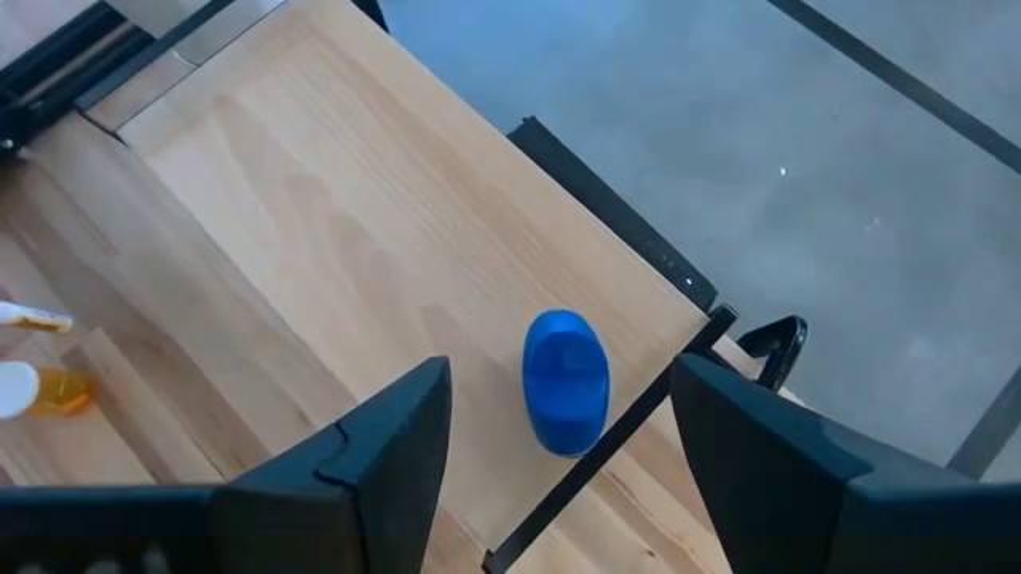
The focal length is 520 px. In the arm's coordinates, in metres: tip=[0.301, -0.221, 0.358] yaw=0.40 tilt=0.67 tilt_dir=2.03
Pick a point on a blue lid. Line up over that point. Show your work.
Blue lid: pixel (565, 367)
Spot straight below the gripper: (555, 416)
Gap right in the picture ≈ 0.005 m
Gap up in the picture ≈ 0.022 m
Picture right, in the arm's axes = (cos(yaw), sin(yaw)) = (cos(0.40), sin(0.40)) = (0.921, 0.389)
Picture up, in the arm's axes = (-sin(yaw), cos(yaw)) = (-0.389, 0.921)
Move = gap right × picture right + gap up × picture up = 0.005 × (0.921, 0.389) + 0.022 × (-0.389, 0.921) = (-0.004, 0.022) m
New position = tip + move = (0.301, -0.221) + (-0.004, 0.022) = (0.297, -0.199) m
Distance to move = √((-0.004)² + 0.022²) = 0.022 m
Lined up before moving (within 0.02 m)? 0.022 ≥ 0.02, so no
